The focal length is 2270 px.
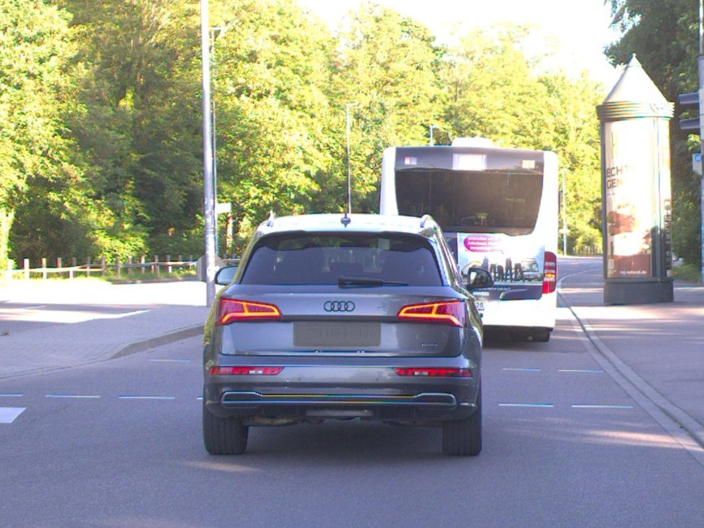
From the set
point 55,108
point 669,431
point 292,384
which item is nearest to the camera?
point 292,384

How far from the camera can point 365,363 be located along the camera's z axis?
14.1 meters

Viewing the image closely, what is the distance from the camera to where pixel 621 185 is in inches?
1964

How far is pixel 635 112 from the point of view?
4936cm

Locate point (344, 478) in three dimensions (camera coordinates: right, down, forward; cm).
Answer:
(-4, 127, 1358)

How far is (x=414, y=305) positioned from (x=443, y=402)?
0.63 m

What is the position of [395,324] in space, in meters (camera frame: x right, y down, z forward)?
(0.27, 0.37, 14.09)

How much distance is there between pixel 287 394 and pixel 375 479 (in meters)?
0.94

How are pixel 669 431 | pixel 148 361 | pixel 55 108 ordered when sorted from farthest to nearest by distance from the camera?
pixel 55 108 → pixel 148 361 → pixel 669 431

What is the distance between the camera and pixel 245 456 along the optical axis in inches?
588

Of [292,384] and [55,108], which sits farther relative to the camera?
[55,108]

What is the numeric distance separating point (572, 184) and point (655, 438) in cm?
1521

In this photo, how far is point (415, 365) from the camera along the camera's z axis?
14144 mm

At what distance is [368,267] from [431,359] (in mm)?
734

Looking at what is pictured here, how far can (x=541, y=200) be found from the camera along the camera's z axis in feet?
102

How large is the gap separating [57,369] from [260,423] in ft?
28.7

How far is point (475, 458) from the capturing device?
14.7 m

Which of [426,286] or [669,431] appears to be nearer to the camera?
[426,286]

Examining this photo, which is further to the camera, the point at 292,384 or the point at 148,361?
the point at 148,361

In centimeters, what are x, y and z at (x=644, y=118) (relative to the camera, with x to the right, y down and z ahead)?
(637, -314, 4929)

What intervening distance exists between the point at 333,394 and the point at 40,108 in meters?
60.8

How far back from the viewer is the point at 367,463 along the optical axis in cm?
1445

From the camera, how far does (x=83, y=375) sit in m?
22.7
